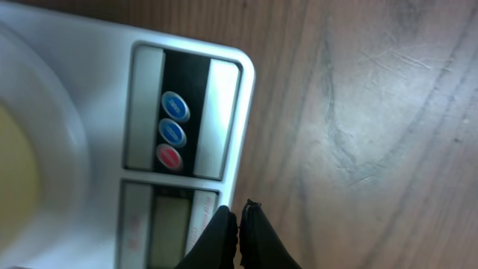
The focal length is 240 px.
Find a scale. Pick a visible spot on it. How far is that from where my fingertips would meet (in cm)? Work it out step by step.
Where the fingertips would meet: at (238, 220), depth ≈ 9.5 cm
Scale: at (128, 104), depth ≈ 12.4 cm
Forward = object depth - fingertip depth = 12.4 - 9.5 = 2.9 cm
Right of the fingertips ≈ -5.7 cm
Down from the fingertips ≈ -4.9 cm
Total distance = √(forward² + right² + down²) = √(2.9² + (-5.7)² + (-4.9)²) = 8.1 cm
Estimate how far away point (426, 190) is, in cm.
15.7
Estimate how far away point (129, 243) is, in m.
0.143
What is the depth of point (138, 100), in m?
0.124
